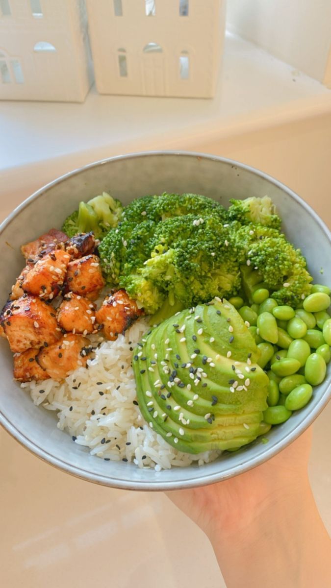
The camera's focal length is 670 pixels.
Could you estimate how far the spot at pixel (178,269) is from the camera? About 0.385 m.
Estimate the distance between the camera and the broccoli floret near (271,264). About 0.385 m.
Distance of the cooked salmon piece near (64,355) from the lens? About 0.387 m.
